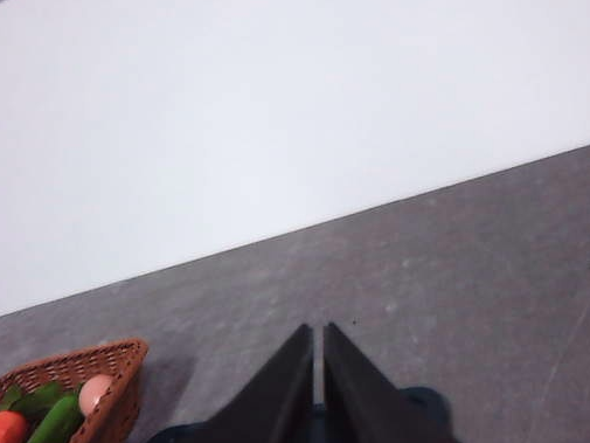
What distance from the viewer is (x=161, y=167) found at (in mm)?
826

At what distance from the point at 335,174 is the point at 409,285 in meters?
0.270

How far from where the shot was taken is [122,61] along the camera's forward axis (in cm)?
76.6

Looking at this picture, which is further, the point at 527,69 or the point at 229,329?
the point at 527,69

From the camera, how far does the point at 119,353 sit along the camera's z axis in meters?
0.556

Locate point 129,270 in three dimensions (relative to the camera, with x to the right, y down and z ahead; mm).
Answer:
(-285, 84, 923)

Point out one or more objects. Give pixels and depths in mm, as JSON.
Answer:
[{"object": "basket", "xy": [109, 413], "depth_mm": 463}]

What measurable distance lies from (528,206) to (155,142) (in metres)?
0.534

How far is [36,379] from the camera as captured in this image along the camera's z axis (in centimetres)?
59.2

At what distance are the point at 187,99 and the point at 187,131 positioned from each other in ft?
0.155

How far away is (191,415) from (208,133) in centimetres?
42.4

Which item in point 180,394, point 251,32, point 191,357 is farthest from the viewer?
point 251,32

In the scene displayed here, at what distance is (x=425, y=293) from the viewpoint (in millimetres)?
530

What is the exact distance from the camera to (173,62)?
29.61 inches

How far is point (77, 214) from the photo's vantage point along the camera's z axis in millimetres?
890

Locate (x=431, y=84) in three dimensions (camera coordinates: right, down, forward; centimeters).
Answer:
(18.3, -18.3, 69.7)

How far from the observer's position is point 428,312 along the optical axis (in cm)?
49.9

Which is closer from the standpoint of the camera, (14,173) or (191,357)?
(191,357)
